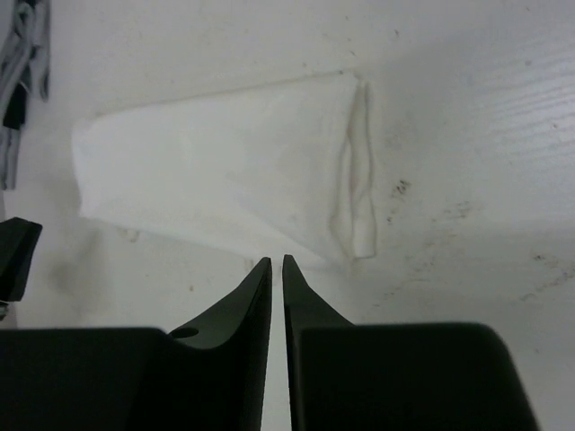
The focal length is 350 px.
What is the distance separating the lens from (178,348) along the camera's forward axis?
0.130ft

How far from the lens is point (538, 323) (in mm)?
151

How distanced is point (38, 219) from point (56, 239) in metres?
0.073

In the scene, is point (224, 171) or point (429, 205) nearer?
point (429, 205)

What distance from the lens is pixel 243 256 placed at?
0.851 feet

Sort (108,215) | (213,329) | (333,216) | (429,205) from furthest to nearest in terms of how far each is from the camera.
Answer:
(108,215) > (333,216) > (429,205) > (213,329)

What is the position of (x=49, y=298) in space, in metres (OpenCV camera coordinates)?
(-0.354, 0.118, 0.517)

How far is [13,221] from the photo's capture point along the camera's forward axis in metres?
0.315

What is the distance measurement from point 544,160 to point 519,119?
0.79 inches

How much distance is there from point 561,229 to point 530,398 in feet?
0.250

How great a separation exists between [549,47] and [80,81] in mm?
446

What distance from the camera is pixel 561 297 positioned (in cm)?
14.6

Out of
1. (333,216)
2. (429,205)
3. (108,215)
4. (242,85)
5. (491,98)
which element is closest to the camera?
(491,98)

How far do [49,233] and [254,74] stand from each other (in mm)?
426

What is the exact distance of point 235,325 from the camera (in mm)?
79

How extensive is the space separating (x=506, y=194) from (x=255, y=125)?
158 mm

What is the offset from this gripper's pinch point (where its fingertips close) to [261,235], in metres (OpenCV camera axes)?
(-0.014, -0.007, 0.098)

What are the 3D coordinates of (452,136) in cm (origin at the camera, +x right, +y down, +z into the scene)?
(7.8, -3.9, 16.7)

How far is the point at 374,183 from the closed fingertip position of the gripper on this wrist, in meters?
0.078

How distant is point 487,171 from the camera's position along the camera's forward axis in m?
0.159

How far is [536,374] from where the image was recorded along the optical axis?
15.3cm

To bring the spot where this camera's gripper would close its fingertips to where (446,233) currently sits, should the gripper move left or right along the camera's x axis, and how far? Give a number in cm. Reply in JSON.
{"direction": "right", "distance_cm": 8.2}

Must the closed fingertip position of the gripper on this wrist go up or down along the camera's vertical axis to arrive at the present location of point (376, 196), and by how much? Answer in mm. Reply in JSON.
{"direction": "up", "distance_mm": 32}

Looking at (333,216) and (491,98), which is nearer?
(491,98)

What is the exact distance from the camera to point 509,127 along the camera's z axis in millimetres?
153

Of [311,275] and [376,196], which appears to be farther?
[311,275]

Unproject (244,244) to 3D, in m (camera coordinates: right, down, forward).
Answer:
(-0.032, 0.019, 0.258)
